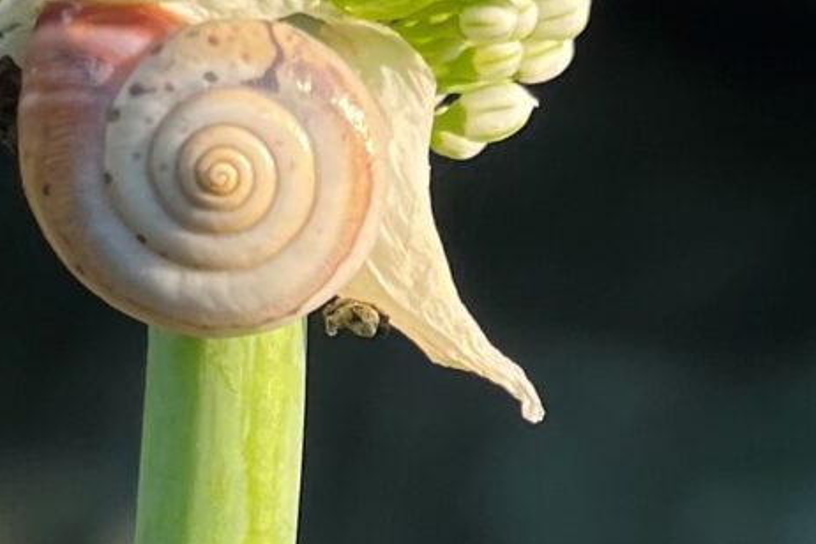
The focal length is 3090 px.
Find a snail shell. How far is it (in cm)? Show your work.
Position in the image: (198, 163)
Edges: (23, 71), (364, 253)
Apparent size = sqrt((364 - 23)^2 + (253 - 71)^2) = 387 px
True size: about 1.9 cm
Distance from the camera = focal length * true size / apparent size = 3090 * 1.9 / 387 = 15.2 cm
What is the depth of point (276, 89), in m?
0.153
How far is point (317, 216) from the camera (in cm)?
15.3
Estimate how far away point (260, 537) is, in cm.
16.0
